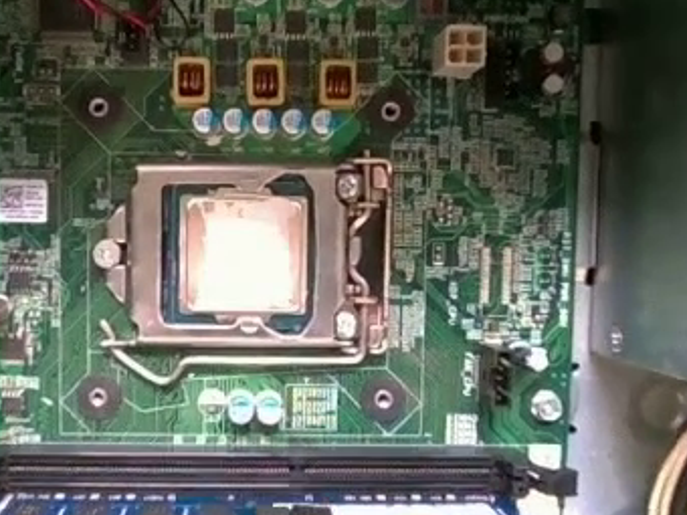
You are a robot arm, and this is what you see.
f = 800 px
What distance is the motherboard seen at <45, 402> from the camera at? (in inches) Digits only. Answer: 7.8
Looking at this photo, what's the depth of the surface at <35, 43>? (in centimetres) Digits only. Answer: 19.7
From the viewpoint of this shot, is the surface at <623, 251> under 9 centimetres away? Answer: No
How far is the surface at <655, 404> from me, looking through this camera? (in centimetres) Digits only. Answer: 23.4
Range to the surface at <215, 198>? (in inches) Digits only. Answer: 7.9
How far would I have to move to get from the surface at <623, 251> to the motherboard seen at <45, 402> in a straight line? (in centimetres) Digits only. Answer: 15.4
